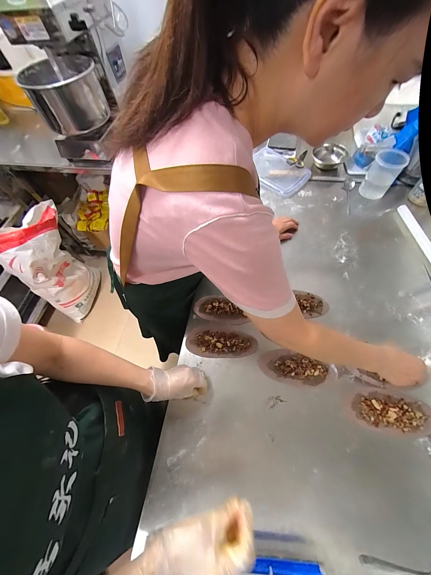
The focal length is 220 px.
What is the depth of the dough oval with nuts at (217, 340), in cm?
60.7
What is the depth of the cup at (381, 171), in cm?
78.6
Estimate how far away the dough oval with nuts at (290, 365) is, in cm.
55.8
